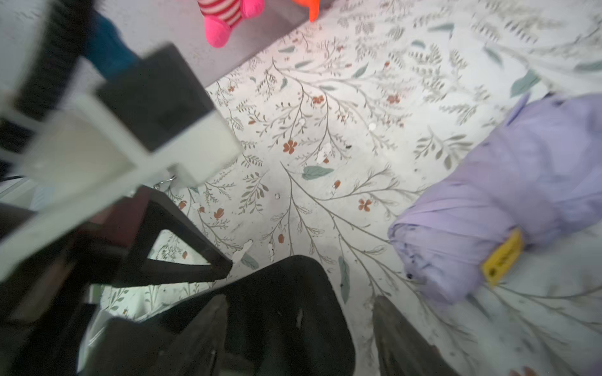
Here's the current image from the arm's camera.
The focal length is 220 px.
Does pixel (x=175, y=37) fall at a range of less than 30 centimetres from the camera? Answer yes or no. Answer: No
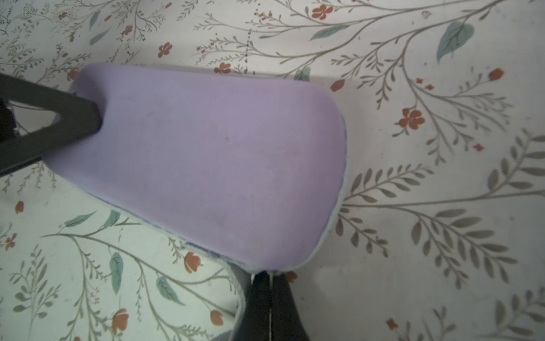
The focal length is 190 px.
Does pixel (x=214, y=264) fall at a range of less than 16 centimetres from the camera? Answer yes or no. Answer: Yes
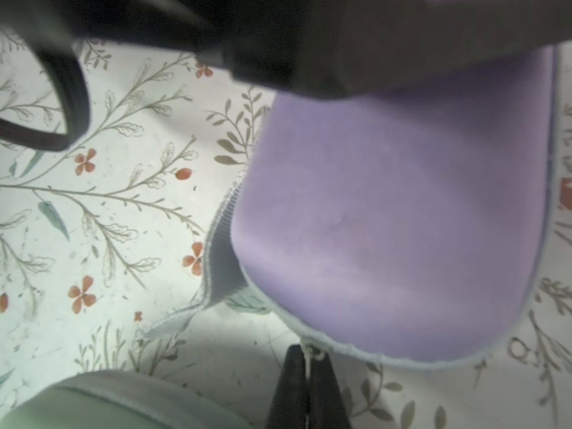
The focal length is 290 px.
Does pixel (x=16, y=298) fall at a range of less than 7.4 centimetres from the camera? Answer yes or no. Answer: No
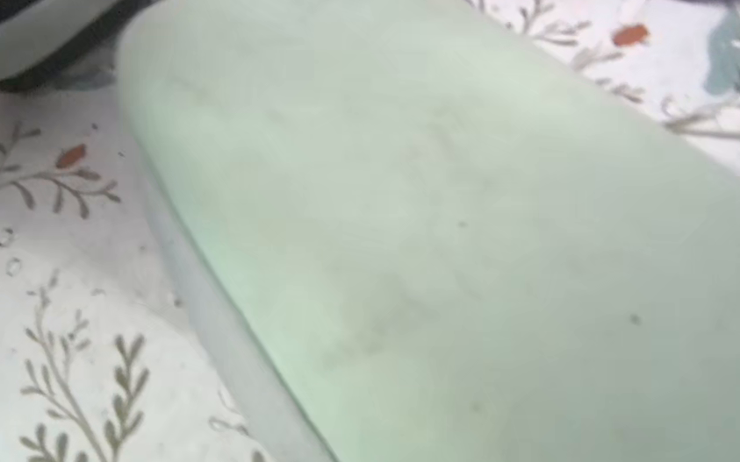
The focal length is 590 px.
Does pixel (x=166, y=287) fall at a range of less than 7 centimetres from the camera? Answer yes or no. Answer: No
